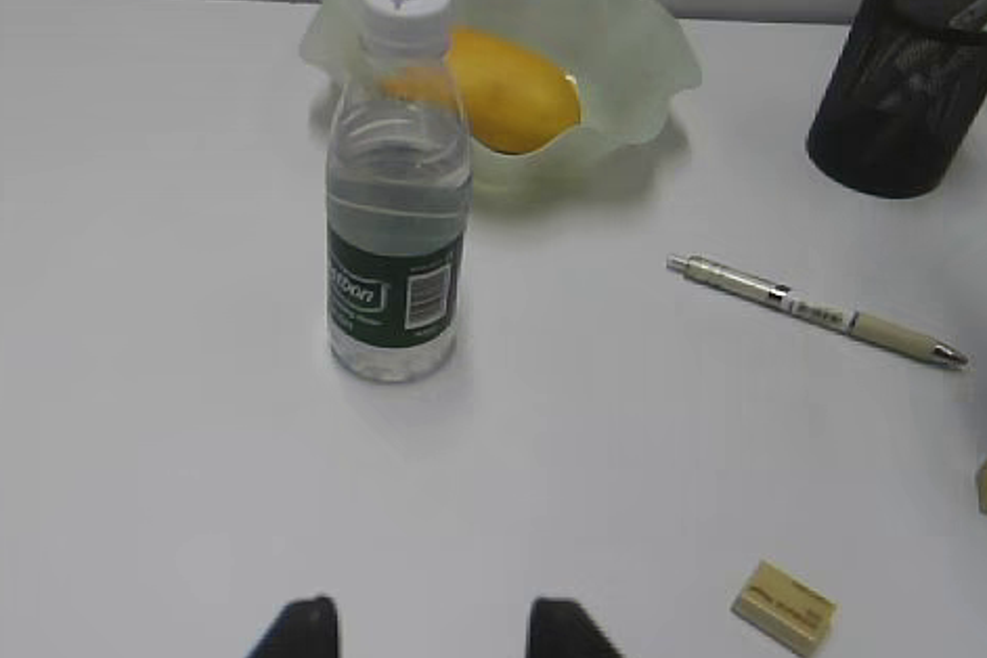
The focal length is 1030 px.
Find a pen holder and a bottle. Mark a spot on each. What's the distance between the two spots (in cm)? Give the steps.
Pen holder: at (912, 78), depth: about 53.9 cm
Bottle: at (399, 151), depth: about 38.5 cm
Difference across the image: about 27.5 cm
Depth difference = 53.9 - 38.5 = 15.4 cm
Distance = sqrt(difference across the image^2 + depth difference^2) = sqrt(27.5^2 + 15.4^2) = 31.5 cm
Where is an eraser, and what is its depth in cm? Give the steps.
Position in the image: (786, 608)
Opposite edges: (770, 633), (801, 586)
Size in pixels = sqrt((801 - 770)^2 + (633 - 586)^2) = 56 px
Physical size: about 2.2 cm
Depth = focal length * physical size / size in pixels = 1030 * 2.2 / 56 = 40.5 cm
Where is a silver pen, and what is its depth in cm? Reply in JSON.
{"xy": [860, 325], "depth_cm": 50.2}
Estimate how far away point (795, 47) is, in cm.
69.2
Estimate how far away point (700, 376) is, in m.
0.484
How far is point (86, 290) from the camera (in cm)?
50.1
